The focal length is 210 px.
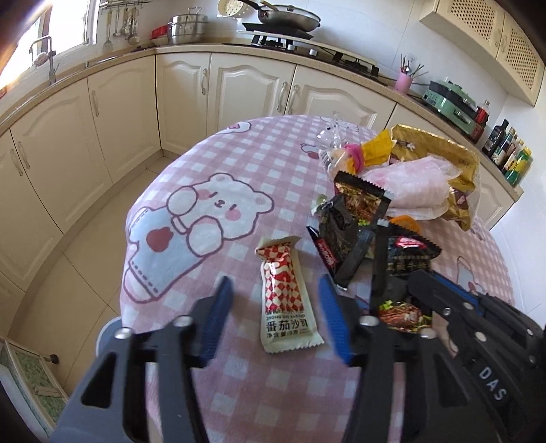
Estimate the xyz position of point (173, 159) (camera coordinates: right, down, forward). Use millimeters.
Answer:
(-701, -472, 1270)

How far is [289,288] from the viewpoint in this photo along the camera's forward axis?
0.126 m

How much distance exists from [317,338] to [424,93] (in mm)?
1391

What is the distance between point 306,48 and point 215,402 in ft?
3.543

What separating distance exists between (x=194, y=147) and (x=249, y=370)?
22.3 centimetres

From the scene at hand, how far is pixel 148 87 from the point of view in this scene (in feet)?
2.695

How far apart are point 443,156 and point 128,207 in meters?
1.300

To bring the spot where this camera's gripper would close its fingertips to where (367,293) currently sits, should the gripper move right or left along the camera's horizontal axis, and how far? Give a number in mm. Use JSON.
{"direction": "right", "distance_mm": 70}

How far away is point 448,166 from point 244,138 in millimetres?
235

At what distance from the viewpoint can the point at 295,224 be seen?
17.0cm

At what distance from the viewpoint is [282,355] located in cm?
10.5

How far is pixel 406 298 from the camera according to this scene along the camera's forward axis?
112 millimetres

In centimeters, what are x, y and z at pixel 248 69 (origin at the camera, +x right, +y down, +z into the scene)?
(-11.2, -67.0, 69.5)

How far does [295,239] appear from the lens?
0.149 meters

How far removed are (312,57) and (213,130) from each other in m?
0.625

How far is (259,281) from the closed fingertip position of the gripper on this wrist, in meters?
0.011

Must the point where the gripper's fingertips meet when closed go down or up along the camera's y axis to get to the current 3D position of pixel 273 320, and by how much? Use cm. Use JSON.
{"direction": "down", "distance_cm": 1.8}

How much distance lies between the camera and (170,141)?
45.68 inches

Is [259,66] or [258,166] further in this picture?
[259,66]

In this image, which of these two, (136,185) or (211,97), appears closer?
(211,97)

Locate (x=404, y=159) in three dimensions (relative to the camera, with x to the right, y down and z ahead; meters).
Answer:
(0.167, -0.088, 0.223)

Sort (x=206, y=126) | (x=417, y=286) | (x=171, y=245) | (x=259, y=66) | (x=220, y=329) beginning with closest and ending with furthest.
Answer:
1. (x=220, y=329)
2. (x=417, y=286)
3. (x=171, y=245)
4. (x=259, y=66)
5. (x=206, y=126)

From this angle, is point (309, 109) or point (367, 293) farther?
point (309, 109)

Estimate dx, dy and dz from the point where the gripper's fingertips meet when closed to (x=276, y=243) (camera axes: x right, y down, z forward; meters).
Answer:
(0.001, -0.025, 0.010)

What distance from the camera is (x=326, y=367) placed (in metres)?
0.104

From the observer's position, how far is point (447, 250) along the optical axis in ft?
0.636

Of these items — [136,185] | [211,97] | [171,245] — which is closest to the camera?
[171,245]
